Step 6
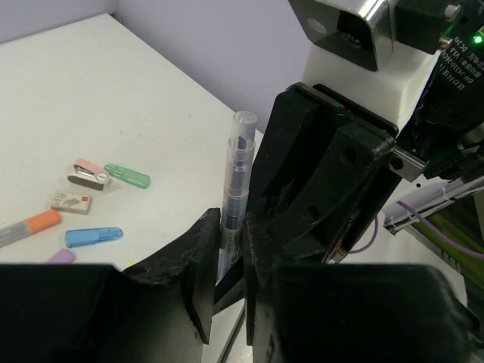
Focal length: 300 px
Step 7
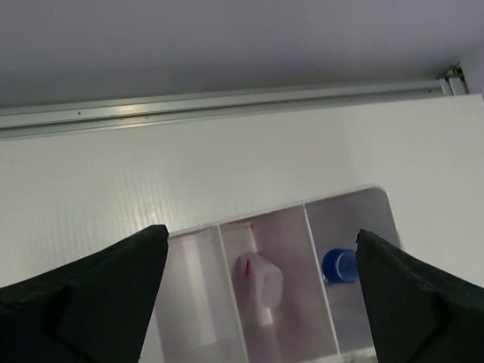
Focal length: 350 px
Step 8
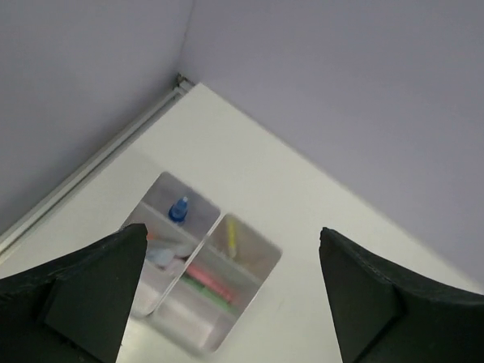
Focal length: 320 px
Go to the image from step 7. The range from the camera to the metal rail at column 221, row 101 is 355 mm.
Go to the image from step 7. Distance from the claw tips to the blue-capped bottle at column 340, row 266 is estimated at 88 mm.
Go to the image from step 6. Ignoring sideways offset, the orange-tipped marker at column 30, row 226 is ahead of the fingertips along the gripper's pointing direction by 145 mm.
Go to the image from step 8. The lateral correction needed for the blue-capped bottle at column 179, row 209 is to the left.
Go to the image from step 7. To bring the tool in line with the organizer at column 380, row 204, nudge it right.
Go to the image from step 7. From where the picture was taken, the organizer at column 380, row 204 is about 215 mm away.
